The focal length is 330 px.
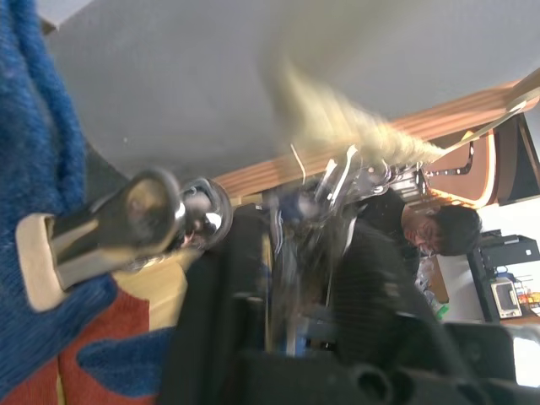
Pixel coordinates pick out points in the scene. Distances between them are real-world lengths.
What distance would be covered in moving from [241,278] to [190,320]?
1.3 cm

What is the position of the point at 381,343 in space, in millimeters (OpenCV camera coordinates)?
(22, 28, 64)

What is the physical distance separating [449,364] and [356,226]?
1.50 inches

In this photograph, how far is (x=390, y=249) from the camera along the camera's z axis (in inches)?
3.11

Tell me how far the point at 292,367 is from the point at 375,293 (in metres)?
0.028

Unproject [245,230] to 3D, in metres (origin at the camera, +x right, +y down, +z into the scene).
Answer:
(-0.006, 0.007, 0.080)

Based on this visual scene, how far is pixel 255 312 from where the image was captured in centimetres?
6.7

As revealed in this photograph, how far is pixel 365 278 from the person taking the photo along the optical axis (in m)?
0.072

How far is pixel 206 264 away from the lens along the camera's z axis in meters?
0.071

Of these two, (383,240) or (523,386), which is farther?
(383,240)

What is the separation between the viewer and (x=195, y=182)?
0.272 ft

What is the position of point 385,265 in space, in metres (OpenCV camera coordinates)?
(0.025, 0.014, 0.073)

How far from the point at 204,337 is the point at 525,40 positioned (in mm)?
550

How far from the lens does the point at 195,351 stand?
0.063 meters

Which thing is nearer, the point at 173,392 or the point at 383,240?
the point at 173,392

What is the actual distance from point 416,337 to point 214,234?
0.046 m

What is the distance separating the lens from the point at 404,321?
0.205 feet

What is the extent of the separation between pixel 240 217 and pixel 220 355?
3.3 centimetres

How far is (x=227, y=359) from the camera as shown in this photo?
6.1 centimetres

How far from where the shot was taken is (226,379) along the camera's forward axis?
5.1cm
